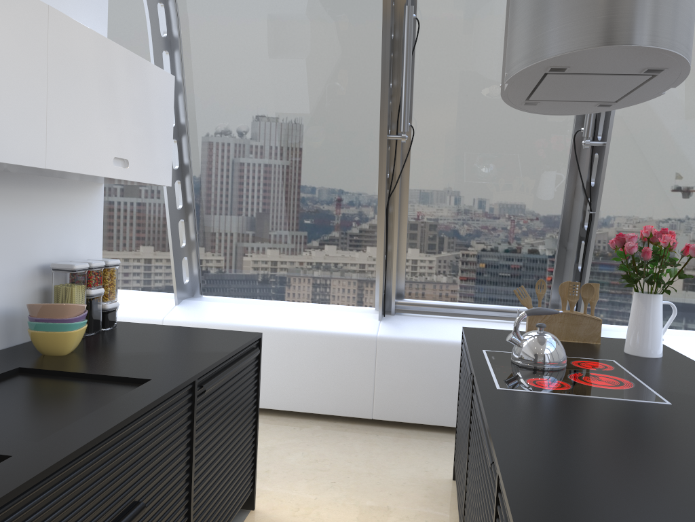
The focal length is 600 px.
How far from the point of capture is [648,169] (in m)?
3.95

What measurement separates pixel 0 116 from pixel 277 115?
2.61 metres

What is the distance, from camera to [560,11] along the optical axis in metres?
1.84

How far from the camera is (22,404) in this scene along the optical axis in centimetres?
171

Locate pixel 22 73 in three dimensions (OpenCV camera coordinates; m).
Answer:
(-0.97, -0.56, 1.80)

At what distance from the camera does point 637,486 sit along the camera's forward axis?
1.32 meters

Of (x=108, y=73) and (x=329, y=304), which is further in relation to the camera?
(x=329, y=304)

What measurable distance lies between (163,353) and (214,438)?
0.38 m

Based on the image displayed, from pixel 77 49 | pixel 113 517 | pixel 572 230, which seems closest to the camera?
pixel 113 517

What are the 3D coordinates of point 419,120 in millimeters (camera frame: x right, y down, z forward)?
(484, -948, 4070)

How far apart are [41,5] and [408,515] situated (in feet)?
8.50

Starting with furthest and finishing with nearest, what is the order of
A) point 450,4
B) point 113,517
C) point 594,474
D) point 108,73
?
point 450,4 > point 108,73 > point 113,517 > point 594,474

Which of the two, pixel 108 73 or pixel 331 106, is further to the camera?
pixel 331 106

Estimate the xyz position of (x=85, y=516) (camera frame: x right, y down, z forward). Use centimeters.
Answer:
(-62, 61, 144)

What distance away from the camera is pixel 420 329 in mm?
4166

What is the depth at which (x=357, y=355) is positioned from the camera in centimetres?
411

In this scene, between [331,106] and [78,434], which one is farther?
[331,106]

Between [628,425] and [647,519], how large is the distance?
0.61 metres

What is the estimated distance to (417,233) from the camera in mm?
4341

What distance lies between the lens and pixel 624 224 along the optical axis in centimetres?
409

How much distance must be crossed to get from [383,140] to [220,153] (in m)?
1.19

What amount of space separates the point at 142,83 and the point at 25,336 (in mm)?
1132

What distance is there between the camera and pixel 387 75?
3.71m
